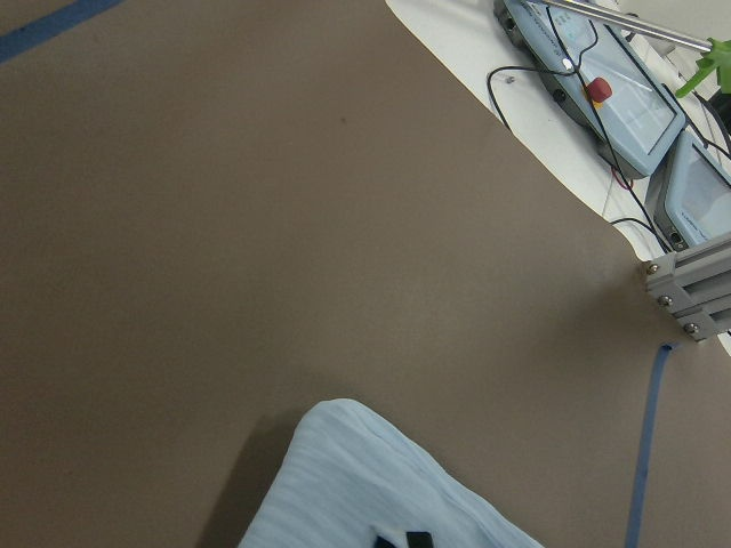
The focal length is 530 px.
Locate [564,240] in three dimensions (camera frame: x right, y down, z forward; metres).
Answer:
(0.142, -0.026, 0.380)

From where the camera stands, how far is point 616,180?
0.672 meters

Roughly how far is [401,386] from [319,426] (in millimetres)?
59

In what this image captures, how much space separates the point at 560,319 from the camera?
1.131 feet

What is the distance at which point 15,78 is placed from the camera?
0.219m

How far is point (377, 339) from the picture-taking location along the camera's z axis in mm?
264

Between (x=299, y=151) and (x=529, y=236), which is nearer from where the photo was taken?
(x=299, y=151)

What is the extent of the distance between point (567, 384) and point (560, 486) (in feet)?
0.205

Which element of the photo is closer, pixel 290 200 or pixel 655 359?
pixel 290 200

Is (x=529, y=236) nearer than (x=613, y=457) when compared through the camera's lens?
No

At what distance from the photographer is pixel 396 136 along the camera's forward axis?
329 mm

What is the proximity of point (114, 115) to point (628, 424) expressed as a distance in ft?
1.124

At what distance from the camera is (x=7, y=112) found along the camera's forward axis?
0.212m

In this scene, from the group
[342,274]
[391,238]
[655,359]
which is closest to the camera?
[342,274]

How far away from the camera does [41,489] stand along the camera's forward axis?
0.566 feet

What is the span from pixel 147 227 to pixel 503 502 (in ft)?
0.700

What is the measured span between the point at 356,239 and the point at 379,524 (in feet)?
0.453

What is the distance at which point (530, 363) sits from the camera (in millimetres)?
315

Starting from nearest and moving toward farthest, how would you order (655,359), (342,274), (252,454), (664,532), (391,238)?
(252,454)
(342,274)
(391,238)
(664,532)
(655,359)

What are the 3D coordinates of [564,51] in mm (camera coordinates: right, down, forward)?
(246, -279, 657)

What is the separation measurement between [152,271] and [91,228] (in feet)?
0.092

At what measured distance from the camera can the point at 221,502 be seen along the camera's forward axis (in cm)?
19.9

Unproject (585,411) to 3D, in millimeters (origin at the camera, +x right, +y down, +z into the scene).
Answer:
(134, 82, 324)
